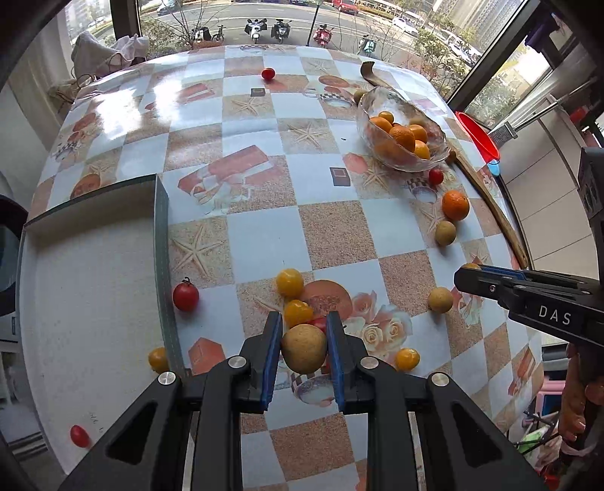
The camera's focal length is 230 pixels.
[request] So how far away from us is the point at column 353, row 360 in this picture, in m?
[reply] about 0.08 metres
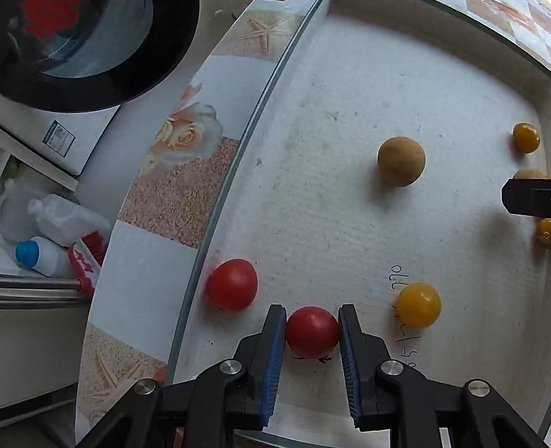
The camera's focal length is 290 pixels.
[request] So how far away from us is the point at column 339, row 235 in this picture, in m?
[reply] about 0.14 metres
